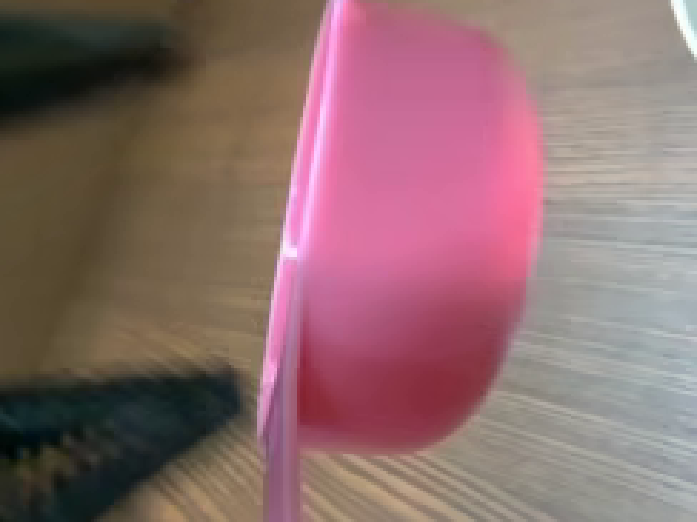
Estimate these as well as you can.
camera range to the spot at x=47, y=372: 822 mm
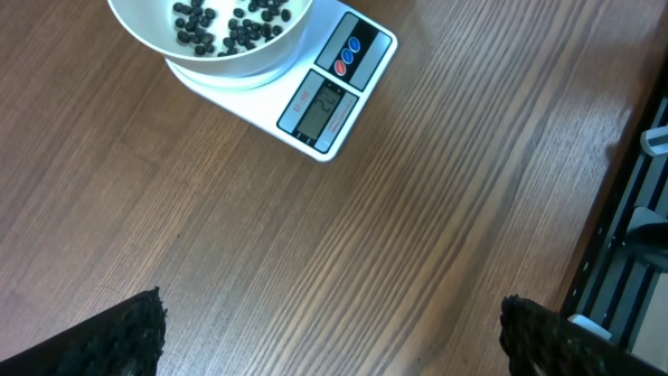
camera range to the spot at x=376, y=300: 338 mm
